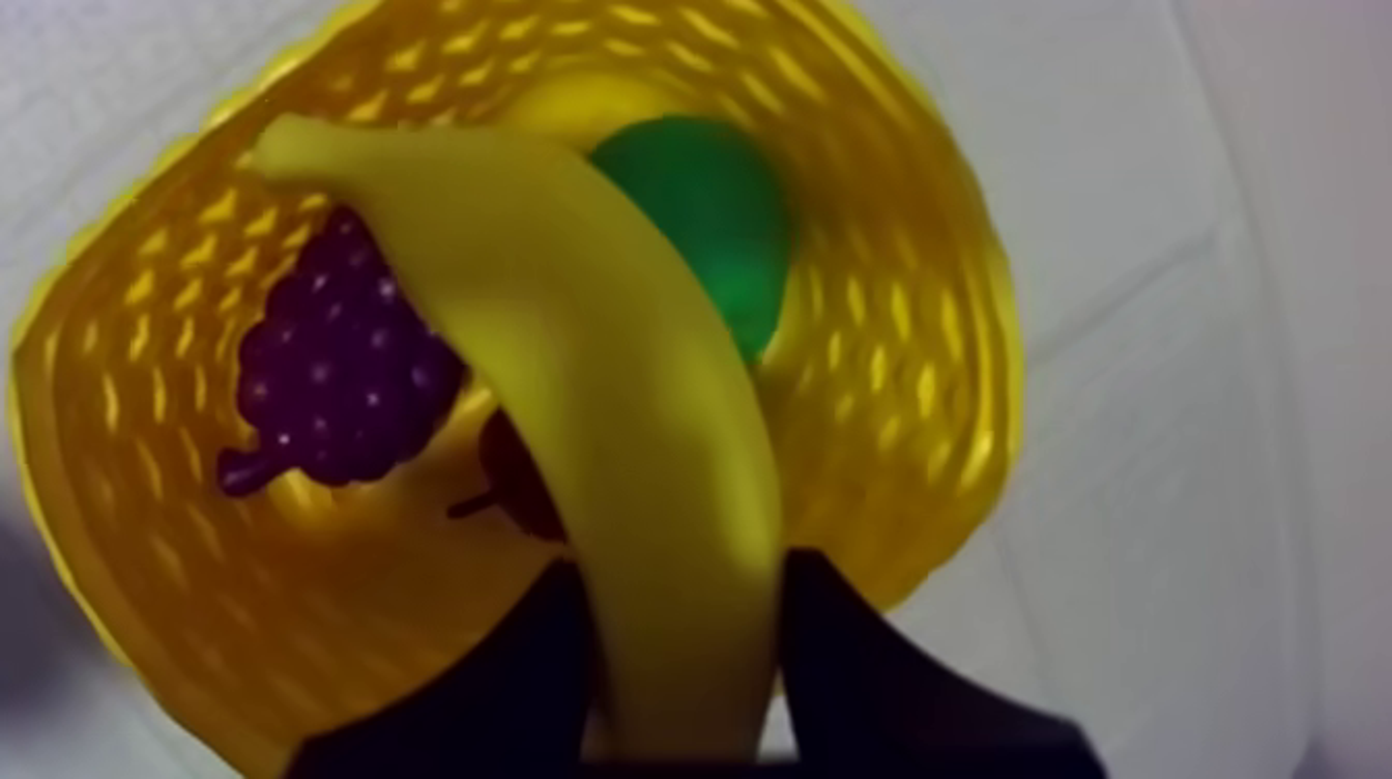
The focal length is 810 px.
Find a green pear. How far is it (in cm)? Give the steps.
Pixel: (715, 210)
Endpoints: (649, 120), (784, 294)
Span in the image = √((784 − 649)² + (294 − 120)²) = 220 px
Physical span ≈ 5.6 cm
Distance from the camera = focal length × physical span / span in the image = 810 × 5.6 / 220 = 20.6 cm
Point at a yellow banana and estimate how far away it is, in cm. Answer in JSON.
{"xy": [601, 353], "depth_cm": 10.2}
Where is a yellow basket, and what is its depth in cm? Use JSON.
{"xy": [125, 601], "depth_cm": 14.6}
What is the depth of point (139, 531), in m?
0.158
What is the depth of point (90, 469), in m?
0.144
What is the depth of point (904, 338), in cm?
20.1
